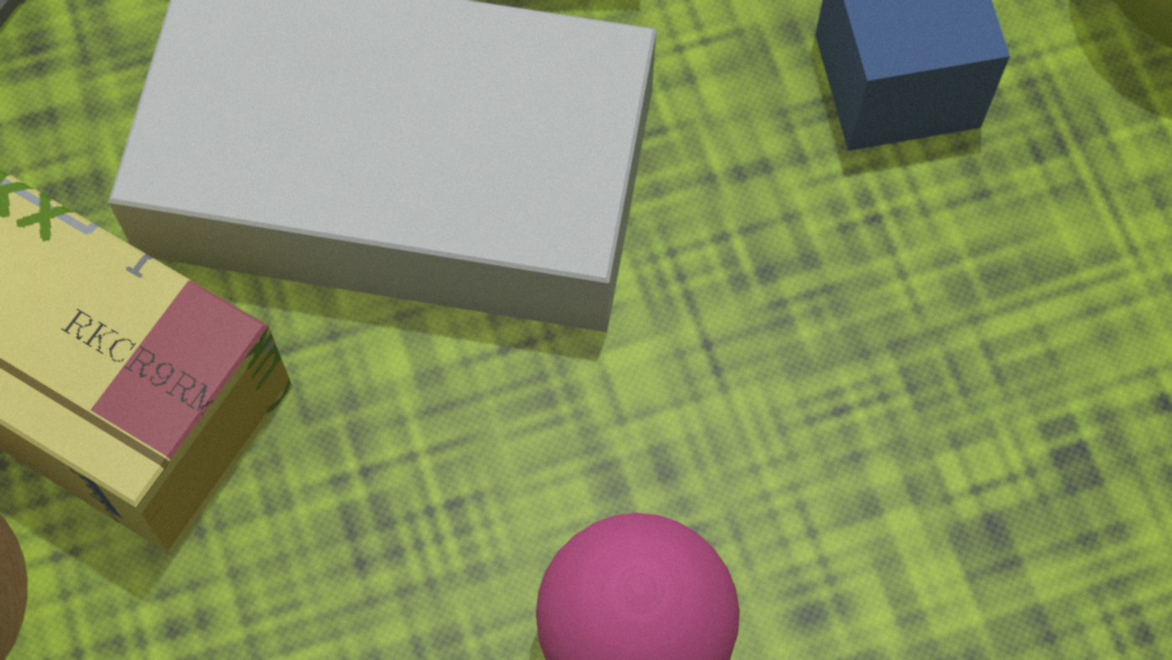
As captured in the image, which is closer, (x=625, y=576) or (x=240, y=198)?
(x=625, y=576)

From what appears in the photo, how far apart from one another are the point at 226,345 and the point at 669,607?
0.345ft

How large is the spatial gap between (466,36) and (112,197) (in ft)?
0.280

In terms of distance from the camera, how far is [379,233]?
0.400 m

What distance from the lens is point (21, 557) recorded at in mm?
398

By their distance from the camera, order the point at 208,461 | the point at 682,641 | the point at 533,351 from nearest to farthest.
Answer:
1. the point at 682,641
2. the point at 208,461
3. the point at 533,351

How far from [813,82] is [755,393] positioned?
3.19 inches

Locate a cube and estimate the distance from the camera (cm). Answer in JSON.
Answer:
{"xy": [910, 66], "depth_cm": 41.1}

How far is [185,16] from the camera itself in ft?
1.379

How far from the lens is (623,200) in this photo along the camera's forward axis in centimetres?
40.3

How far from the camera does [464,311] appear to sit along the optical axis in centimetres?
42.4

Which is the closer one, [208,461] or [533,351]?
[208,461]

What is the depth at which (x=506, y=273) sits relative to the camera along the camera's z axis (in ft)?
1.314

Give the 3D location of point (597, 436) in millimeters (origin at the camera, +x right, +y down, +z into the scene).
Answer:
(2, 24, 412)

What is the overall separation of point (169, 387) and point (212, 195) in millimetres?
48

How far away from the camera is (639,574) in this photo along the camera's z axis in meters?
0.358

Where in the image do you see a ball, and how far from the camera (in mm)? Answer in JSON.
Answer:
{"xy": [637, 595], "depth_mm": 356}

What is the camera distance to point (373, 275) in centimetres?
41.5

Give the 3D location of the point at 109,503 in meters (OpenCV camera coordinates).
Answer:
(-0.098, 0.036, 0.386)
